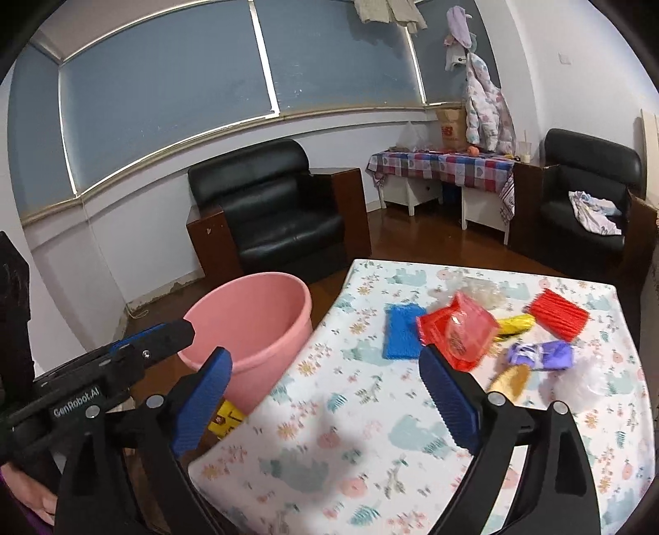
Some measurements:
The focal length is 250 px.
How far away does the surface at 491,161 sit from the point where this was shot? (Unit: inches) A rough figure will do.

44

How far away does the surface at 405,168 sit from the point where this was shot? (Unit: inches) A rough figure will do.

69

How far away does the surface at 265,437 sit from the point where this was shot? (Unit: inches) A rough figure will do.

9

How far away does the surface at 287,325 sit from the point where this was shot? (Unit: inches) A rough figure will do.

19

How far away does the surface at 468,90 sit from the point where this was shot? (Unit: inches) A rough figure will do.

46

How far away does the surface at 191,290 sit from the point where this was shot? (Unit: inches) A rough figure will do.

64

